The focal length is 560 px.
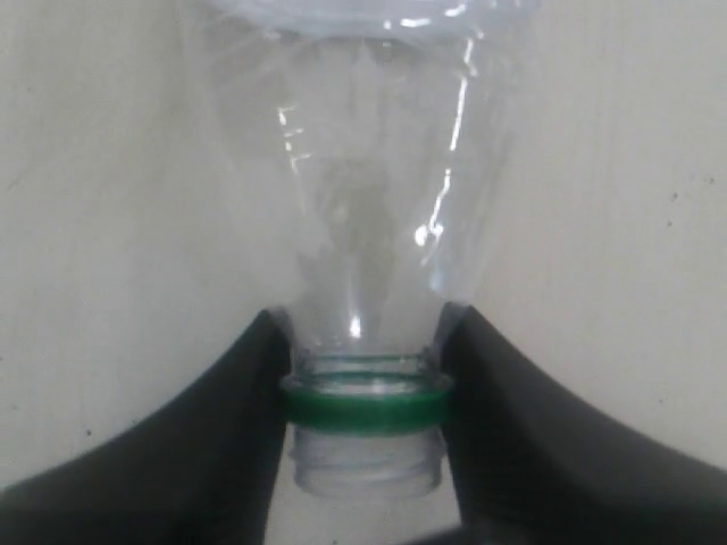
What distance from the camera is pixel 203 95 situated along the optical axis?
0.15 metres

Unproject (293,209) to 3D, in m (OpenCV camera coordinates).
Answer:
(-0.018, -0.010, 0.149)

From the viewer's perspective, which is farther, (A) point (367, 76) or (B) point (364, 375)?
(A) point (367, 76)

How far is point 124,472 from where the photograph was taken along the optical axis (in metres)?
0.07

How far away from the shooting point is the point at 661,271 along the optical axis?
0.14m

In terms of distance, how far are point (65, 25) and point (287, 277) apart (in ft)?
0.29

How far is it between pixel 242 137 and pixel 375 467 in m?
0.09

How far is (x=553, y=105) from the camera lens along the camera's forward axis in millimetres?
149

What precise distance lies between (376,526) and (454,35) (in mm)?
127

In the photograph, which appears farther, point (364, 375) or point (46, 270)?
point (46, 270)

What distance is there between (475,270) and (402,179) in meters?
0.03

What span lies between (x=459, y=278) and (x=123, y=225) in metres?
0.09

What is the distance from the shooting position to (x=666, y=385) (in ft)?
0.47

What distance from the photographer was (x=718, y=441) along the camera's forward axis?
0.14 meters

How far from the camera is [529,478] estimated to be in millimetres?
78

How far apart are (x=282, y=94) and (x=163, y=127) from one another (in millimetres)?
32

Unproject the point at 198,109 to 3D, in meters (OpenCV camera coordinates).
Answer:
(-0.044, -0.037, 0.150)

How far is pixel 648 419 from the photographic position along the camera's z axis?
142 millimetres

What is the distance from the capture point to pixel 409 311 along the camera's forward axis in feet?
0.48

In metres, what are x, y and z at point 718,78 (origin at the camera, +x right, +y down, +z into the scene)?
(0.095, -0.045, 0.149)

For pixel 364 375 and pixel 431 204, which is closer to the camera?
pixel 364 375
